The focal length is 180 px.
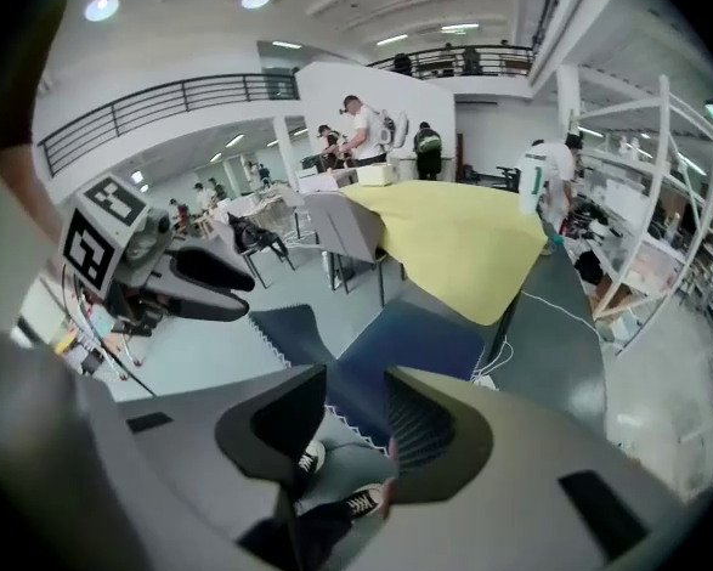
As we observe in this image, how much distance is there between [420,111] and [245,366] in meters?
4.65

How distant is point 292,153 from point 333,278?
4.97m

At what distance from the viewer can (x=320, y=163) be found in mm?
4259

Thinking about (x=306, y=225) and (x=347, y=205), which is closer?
(x=347, y=205)

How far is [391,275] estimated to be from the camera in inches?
62.33

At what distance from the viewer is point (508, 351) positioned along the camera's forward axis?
87.3 cm

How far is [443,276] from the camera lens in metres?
0.72

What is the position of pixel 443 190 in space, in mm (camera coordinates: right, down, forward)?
(453, -489, 819)

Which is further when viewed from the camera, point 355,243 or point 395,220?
point 355,243

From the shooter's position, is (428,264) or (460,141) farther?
(460,141)

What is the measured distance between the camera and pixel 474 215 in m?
0.54

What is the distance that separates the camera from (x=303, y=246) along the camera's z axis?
2303mm

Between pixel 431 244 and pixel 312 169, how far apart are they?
2923 millimetres

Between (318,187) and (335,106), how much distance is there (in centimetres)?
340.2

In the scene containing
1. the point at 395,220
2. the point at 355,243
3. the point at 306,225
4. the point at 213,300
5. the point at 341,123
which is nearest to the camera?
the point at 213,300

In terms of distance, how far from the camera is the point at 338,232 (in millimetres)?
933

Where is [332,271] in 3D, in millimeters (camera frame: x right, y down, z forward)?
(-190, -109, 1414)

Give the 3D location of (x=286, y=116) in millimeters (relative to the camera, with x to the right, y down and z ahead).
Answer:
(-1939, -4599, 3651)

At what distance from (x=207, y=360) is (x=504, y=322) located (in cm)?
200.6

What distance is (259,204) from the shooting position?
278.0 cm

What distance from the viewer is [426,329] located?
59.0cm

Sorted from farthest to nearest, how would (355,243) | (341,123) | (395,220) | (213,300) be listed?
(341,123), (355,243), (395,220), (213,300)

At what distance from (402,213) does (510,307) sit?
614 mm
